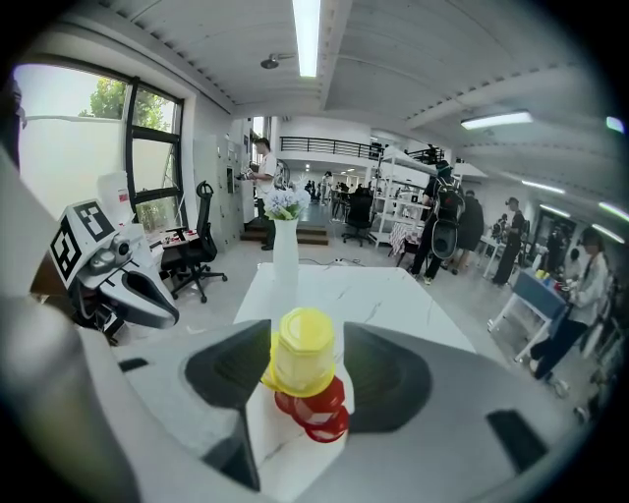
foreground pick, the spot at pixel x=393, y=182 vs the spot at pixel x=406, y=311: the spot at pixel x=406, y=311
direct distance the spot at pixel x=222, y=335–the spot at pixel x=389, y=284: 63 centimetres
depth at the spot at pixel x=362, y=322: 39 centimetres
the spot at pixel x=364, y=250 distance from viewpoint: 275 centimetres
the spot at pixel x=222, y=335 observed depth: 6 centimetres
the spot at pixel x=389, y=284 range from camera: 56 centimetres
line length the spot at pixel x=374, y=214 to the spot at pixel x=362, y=322: 301 centimetres
distance from camera to the spot at pixel x=374, y=214: 293 centimetres
